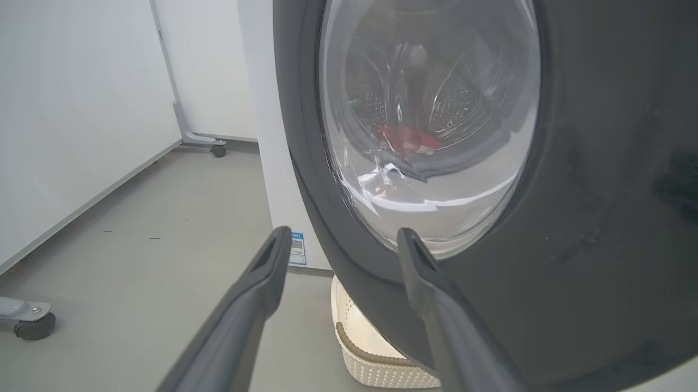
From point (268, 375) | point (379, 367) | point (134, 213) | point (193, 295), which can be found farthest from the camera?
point (134, 213)

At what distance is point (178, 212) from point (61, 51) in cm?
49.3

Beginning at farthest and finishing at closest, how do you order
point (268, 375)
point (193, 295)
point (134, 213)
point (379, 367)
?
point (134, 213)
point (193, 295)
point (268, 375)
point (379, 367)

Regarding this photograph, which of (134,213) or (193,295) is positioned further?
(134,213)

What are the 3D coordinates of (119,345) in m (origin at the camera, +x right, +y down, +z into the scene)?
(-0.432, 0.286, 0.481)

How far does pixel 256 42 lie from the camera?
1.230 ft

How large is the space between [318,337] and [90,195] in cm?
76.3

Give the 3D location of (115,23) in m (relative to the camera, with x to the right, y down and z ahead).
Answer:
(-0.669, -0.496, 0.720)

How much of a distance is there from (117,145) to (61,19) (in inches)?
13.72

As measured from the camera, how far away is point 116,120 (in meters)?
0.783

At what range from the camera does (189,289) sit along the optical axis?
59.2 centimetres

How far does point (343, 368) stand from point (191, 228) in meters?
0.570

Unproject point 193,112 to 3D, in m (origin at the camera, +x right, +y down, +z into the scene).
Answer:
(-0.620, -0.327, 1.052)

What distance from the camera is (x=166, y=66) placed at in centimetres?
94.7

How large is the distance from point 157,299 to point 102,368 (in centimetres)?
14.7

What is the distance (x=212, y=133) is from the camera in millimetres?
1102

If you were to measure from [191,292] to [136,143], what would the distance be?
605 millimetres

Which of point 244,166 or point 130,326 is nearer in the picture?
point 130,326

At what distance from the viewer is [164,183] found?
948mm

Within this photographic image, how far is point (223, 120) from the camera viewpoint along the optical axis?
105.8 centimetres

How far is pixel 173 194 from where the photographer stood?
2.932ft

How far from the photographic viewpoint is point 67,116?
25.09 inches

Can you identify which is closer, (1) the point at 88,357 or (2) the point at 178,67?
(1) the point at 88,357
